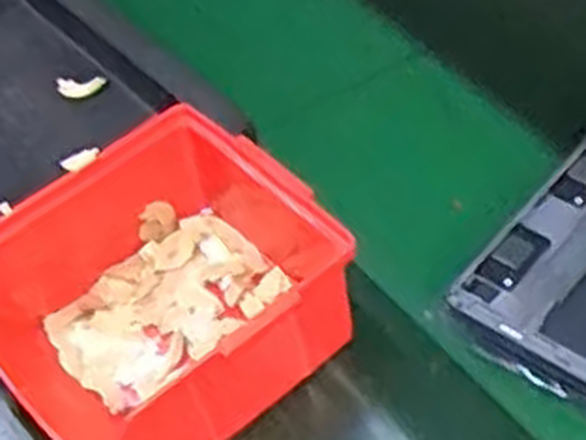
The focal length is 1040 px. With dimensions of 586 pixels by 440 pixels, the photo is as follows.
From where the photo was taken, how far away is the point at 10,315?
1.555ft

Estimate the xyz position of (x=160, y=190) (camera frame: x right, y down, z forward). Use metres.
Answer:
(-0.061, -0.014, 0.490)

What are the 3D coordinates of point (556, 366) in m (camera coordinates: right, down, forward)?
(0.110, 0.061, 0.427)

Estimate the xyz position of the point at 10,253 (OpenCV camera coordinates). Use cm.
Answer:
(-12.0, 1.5, 45.7)

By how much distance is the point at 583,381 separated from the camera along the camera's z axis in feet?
1.383

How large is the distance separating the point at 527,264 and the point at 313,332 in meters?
0.108

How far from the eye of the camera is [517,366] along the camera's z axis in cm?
43.1

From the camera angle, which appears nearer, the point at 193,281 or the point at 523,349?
the point at 523,349

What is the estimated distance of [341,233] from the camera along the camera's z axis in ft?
1.361

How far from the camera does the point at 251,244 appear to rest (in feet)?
1.637

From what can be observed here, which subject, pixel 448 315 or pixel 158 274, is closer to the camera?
pixel 448 315

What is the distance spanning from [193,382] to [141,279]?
0.372 feet

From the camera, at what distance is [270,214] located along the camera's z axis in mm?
509

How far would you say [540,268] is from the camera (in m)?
0.464

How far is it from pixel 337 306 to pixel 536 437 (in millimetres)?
98

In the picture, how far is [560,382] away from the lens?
1.386 ft

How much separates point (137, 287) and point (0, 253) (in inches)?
2.58

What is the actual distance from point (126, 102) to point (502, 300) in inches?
9.36

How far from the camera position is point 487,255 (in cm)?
46.5

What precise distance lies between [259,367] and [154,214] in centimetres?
11.8

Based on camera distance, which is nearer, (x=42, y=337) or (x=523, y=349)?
(x=523, y=349)
